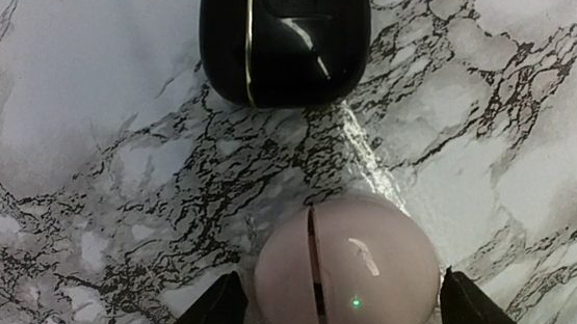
Prompt: The pale pinkish earbud located at (347, 275): offset from the fingertips, in the hand frame, in mm?
Response: right: 1 mm, then up: 19 mm, then back: 8 mm

